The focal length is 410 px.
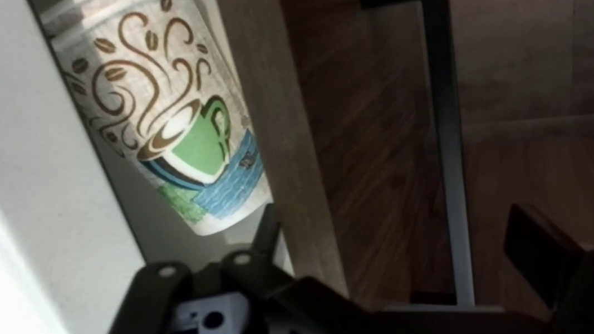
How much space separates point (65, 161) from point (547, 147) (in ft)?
2.545

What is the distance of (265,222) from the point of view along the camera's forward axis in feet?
0.458

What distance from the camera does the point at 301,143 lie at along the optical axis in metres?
0.135

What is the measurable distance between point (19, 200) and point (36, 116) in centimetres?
2.7

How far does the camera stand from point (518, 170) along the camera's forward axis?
0.663 m

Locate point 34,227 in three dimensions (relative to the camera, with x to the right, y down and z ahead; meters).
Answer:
(-0.082, 0.019, 0.133)

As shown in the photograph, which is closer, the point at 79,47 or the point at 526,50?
the point at 79,47

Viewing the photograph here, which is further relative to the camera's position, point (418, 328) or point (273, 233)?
point (273, 233)

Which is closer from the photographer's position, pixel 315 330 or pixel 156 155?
pixel 315 330

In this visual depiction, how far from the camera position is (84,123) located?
15.1cm

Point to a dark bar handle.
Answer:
(450, 212)

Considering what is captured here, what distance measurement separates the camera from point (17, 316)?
14.5 cm

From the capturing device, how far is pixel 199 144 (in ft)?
0.655

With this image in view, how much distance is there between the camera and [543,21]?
0.758 meters

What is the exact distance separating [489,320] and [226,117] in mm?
153

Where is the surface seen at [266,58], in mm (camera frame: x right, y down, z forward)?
(-9, -33, 127)

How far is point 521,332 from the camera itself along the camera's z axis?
86 millimetres

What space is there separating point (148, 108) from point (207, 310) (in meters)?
0.108
